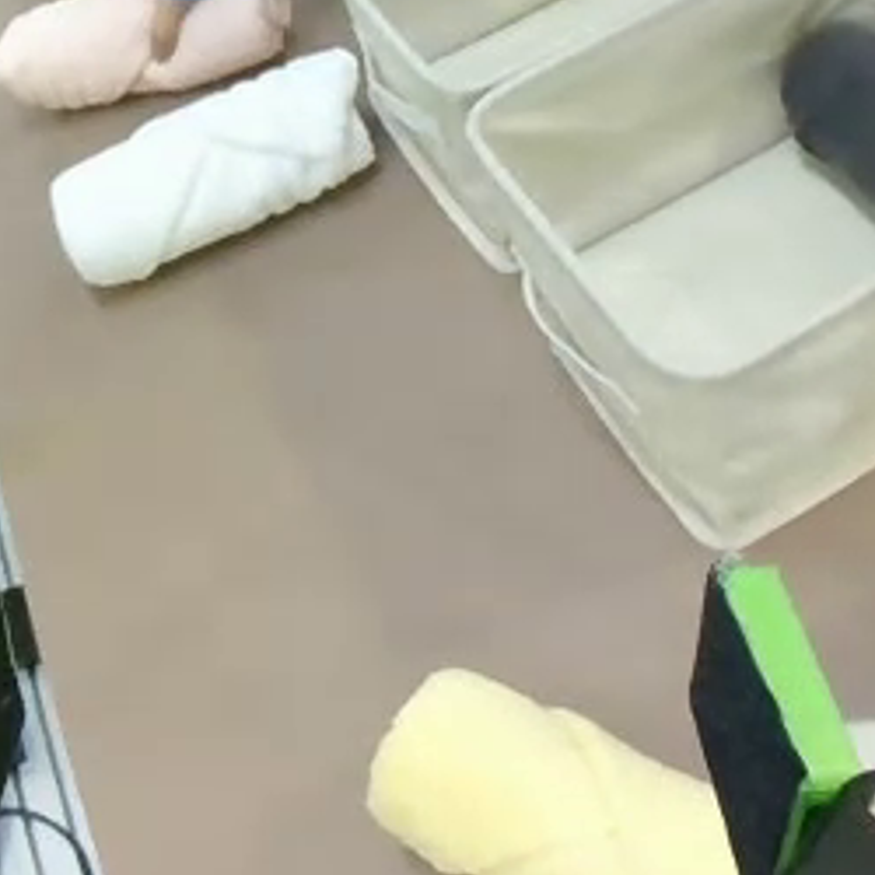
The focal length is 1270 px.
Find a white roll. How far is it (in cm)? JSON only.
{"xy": [243, 155], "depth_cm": 79.2}
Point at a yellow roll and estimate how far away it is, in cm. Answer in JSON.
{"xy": [509, 792], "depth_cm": 46.3}
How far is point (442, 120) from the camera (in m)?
0.675
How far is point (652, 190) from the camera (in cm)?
72.2
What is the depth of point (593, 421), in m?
0.657
